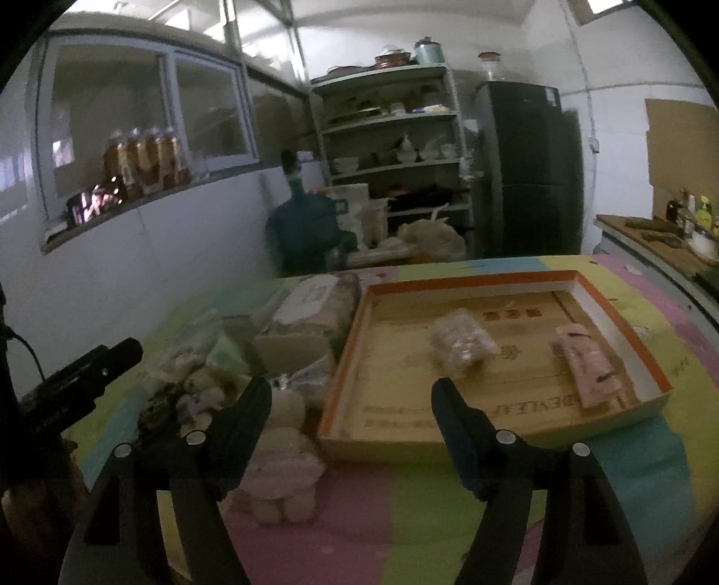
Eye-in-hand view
Relative to the camera, point 423,497 sits at a depth of 0.15 meters.
In camera coordinates, point 499,409 has a depth of 0.19 meters.
Of point 131,263 and point 314,89, the one with the larger depth is point 314,89.
The camera is separated from point 193,367 by 0.26 meters.
Point 518,518 appears at a camera distance of 0.04 meters.
The actual distance between point 314,89 and point 131,263 is close to 1.86 meters.
The picture puts point 355,126 at a depth of 1.64 meters.
